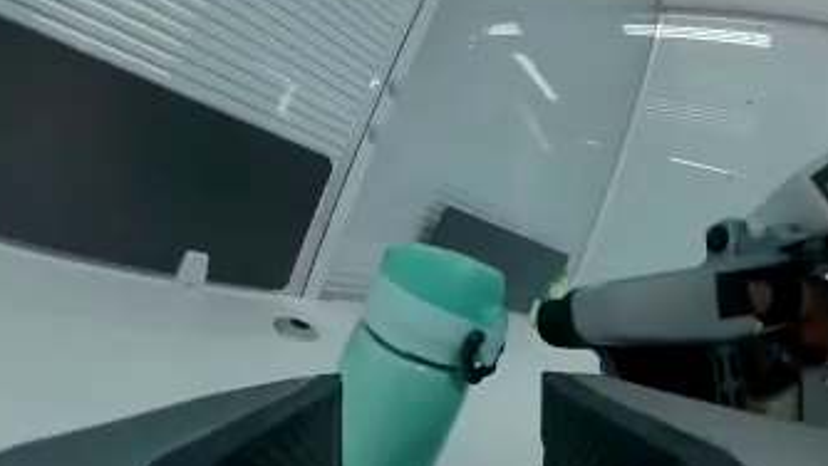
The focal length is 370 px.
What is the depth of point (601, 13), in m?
1.199
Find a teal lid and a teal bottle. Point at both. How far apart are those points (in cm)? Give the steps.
Teal lid: pixel (435, 276), depth ≈ 15.2 cm
Teal bottle: pixel (430, 333), depth ≈ 14.1 cm
Difference across the image ≈ 2.1 cm
Depth difference = 15.2 - 14.1 = 1.1 cm
Distance = sqrt(difference across the image^2 + depth difference^2) = sqrt(2.1^2 + 1.1^2) = 2.4 cm
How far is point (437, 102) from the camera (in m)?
0.775
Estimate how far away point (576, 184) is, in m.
1.368
